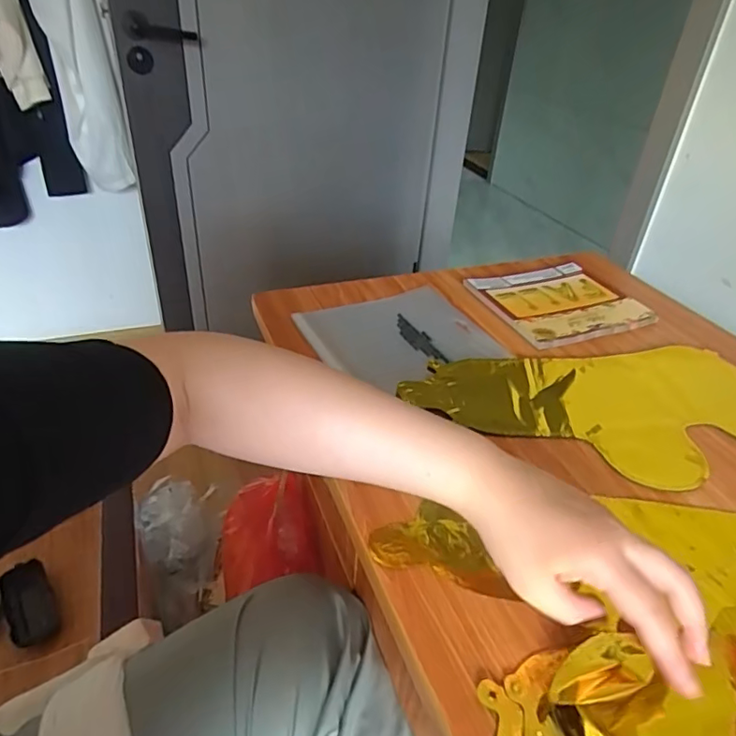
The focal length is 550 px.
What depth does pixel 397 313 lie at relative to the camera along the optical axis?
26.97 inches

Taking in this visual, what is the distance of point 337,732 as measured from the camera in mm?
455

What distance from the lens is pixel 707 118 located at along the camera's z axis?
0.850 meters

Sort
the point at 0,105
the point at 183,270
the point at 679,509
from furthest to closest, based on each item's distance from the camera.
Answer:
the point at 183,270
the point at 0,105
the point at 679,509

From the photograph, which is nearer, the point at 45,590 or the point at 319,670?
the point at 319,670

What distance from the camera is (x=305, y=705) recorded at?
481 millimetres

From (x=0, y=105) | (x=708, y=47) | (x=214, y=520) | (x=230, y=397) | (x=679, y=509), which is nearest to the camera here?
(x=230, y=397)

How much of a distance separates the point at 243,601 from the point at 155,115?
1.286 m

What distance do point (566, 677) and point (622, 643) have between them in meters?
0.038

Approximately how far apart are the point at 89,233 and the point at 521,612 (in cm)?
169.9

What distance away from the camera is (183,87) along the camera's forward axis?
1.312m

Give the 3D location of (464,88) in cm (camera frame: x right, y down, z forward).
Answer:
(30.1, -86.7, 171.1)

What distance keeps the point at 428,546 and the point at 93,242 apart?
164.2 cm

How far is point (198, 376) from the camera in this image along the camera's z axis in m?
0.373

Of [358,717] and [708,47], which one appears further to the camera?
[708,47]

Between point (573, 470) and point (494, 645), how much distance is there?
185 mm

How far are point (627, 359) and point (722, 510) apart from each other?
0.677 feet

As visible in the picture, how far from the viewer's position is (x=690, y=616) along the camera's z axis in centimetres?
31.0

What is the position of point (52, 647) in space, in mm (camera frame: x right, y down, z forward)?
(-377, 335, 661)

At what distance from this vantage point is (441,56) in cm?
159.6

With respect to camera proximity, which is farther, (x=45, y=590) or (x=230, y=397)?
(x=45, y=590)

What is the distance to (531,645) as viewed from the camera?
1.156 feet

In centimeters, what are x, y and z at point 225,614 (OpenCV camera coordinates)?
(-13.7, 23.7, 53.0)
